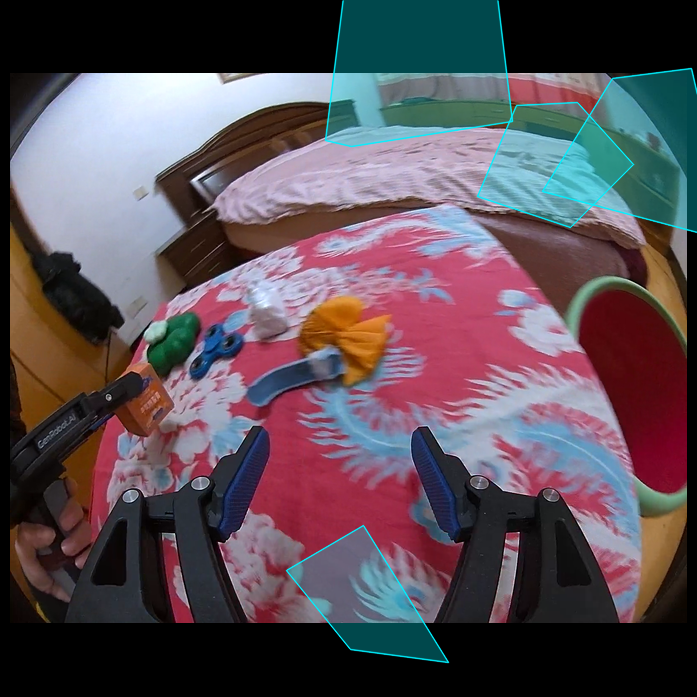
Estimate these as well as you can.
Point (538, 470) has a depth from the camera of 104 mm.
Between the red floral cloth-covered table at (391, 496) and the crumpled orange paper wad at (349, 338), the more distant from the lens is the crumpled orange paper wad.
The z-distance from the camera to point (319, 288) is 263 mm.
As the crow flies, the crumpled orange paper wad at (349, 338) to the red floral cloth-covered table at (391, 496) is 108 mm.
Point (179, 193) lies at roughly 1268 mm from the camera.
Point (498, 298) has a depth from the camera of 182 mm.
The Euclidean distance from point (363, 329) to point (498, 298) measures 116 mm.
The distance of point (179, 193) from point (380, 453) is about 2035 mm.
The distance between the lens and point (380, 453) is 145 mm.
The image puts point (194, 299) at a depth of 374 mm.
